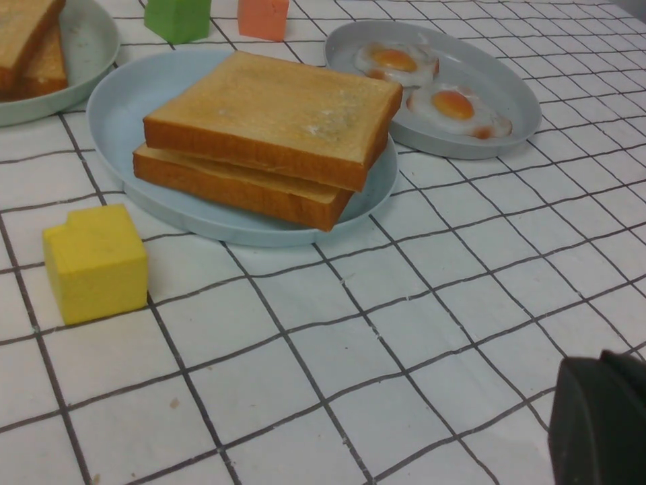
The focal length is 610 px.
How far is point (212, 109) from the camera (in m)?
0.330
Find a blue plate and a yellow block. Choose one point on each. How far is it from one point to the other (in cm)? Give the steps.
Blue plate: at (153, 78), depth ≈ 40.4 cm
Yellow block: at (96, 260), depth ≈ 25.3 cm
Offset across the image ≈ 12.1 cm
Depth offset = 40.4 − 25.3 = 15.1 cm
Distance = √(offset across the image² + depth offset²) = √(12.1² + 15.1²) = 19.3 cm
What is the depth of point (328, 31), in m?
0.556
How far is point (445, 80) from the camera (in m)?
0.540
